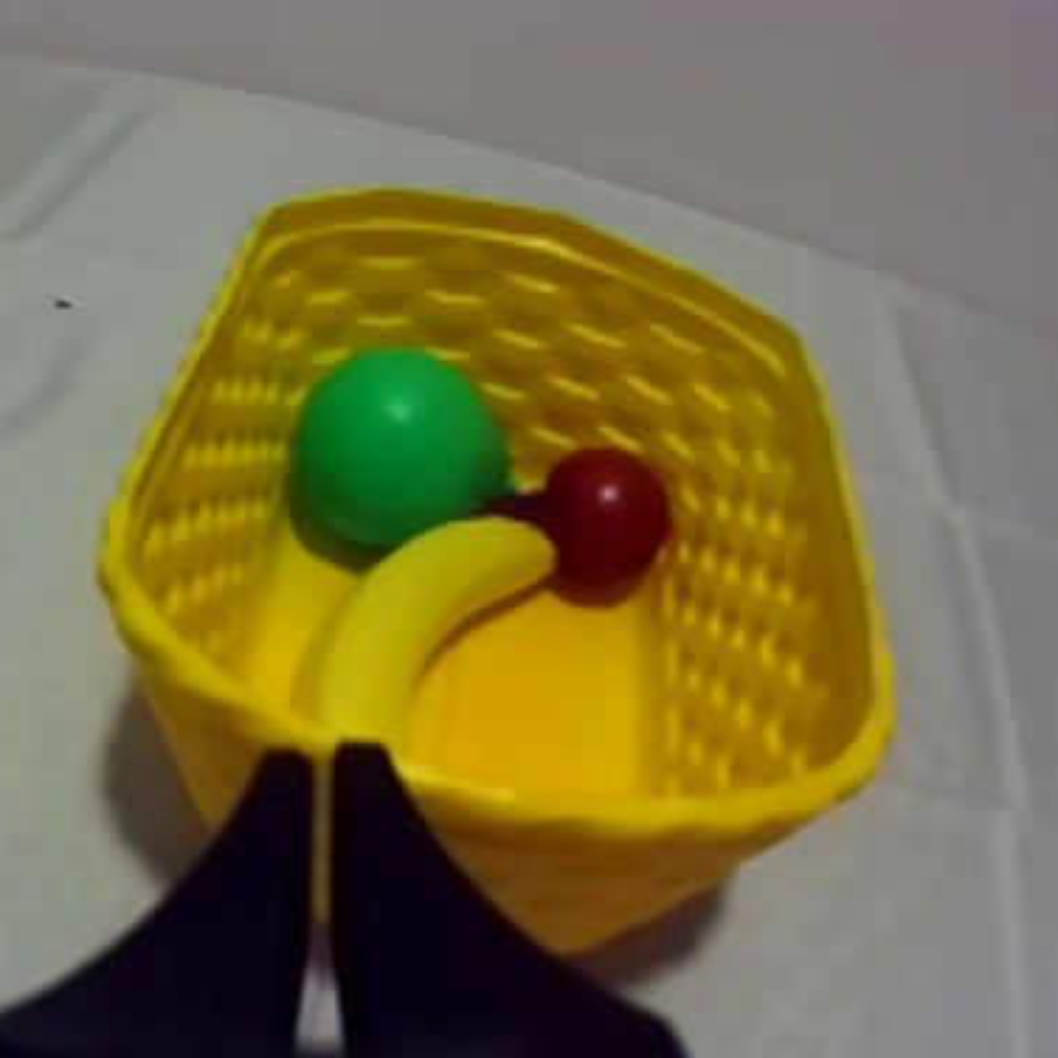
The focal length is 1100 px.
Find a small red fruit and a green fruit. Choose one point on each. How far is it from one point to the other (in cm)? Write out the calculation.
Small red fruit: pixel (606, 516), depth ≈ 35.0 cm
Green fruit: pixel (398, 445), depth ≈ 33.5 cm
Gap in the image plane ≈ 7.1 cm
Depth gap = 35.0 − 33.5 = 1.5 cm
Total distance = √(gap in the image plane² + depth gap²) = √(7.1² + 1.5²) = 7.3 cm
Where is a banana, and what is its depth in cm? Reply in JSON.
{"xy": [417, 617], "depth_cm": 31.5}
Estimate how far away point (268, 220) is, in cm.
31.2
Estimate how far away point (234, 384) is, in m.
0.307
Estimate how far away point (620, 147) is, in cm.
60.6
